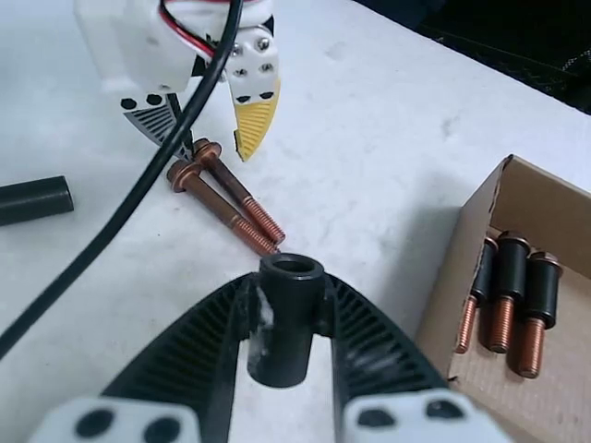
Q1. Could you figure out which of the upright black sleeve at (289,341) and the bolts at (215,200) is farther away? Reply in plain English.
A1. For the upright black sleeve at (289,341) versus the bolts at (215,200), the deeper object is the bolts.

Q2. Looking at this photo, what's the depth of the surface at (261,181), in centimeters? No need to be exact. Reply in plain English.
A2. The distance between the camera and the surface at (261,181) comes out to 25 cm.

Q3. Measure how far the surface at (261,181) and the bolts at (215,200) are from each other. In centimeters, please. No need to be exact. Reply in plain English.
A3. A straight line from the surface at (261,181) to the bolts at (215,200) would be 4 cm long.

Q4. From the camera's point of view, is the surface at (221,177) or the surface at (267,297) farther away? Reply in plain English.
A4. For the surface at (267,297) versus the surface at (221,177), the deeper object is the surface at (221,177).

Q5. Please verify whether the lens is less than 8 cm from the surface at (303,301).
A5. no

